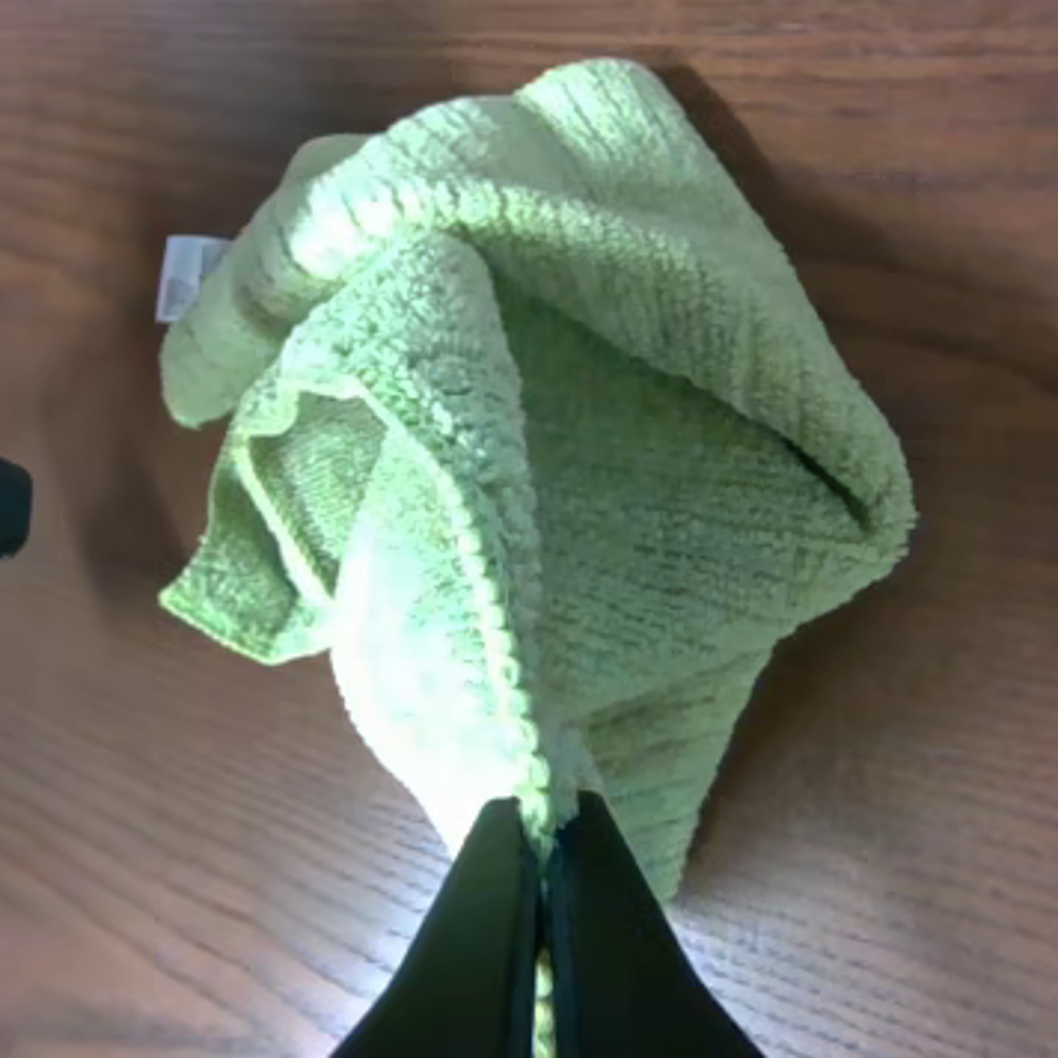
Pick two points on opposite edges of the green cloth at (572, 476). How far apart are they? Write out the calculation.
Physical size ~ 14.1 cm
Opposite edges: (243, 236), (786, 632)
Size in pixels = sqrt((786 - 243)**2 + (632 - 236)**2) = 672 px
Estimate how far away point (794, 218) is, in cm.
22.2
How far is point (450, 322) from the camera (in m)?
0.133
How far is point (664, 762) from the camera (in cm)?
17.3
